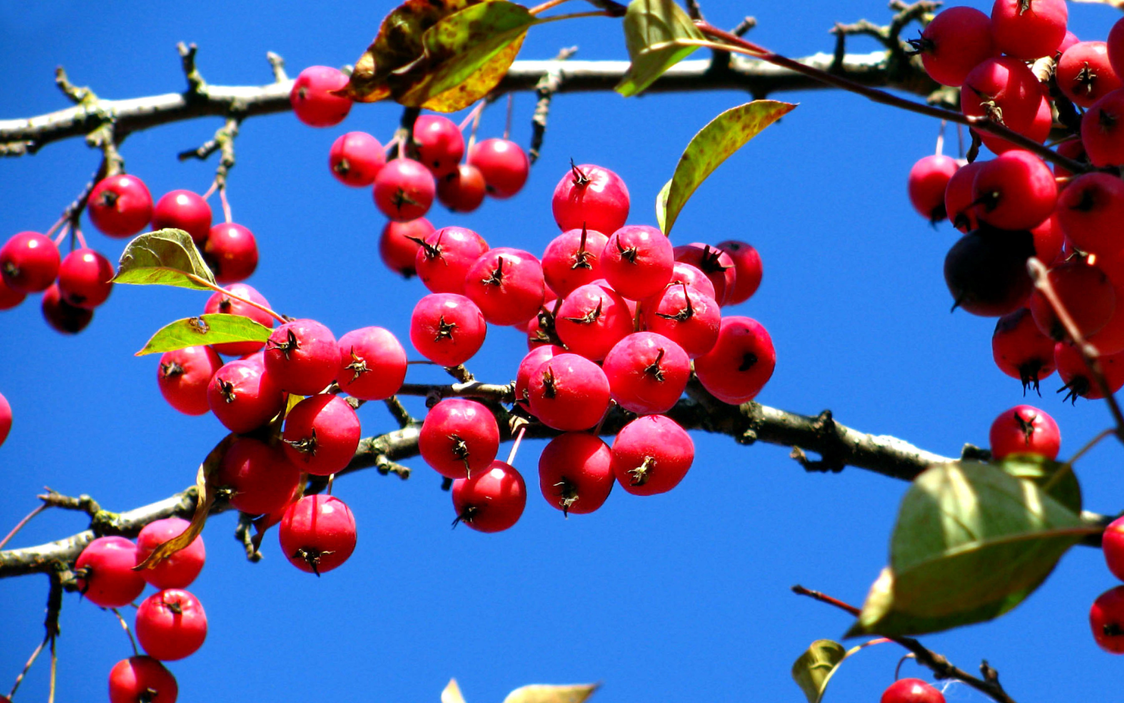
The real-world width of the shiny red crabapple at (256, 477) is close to 0.013 m.
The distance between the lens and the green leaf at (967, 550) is 0.148 m.
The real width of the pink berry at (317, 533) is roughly 0.013 m.
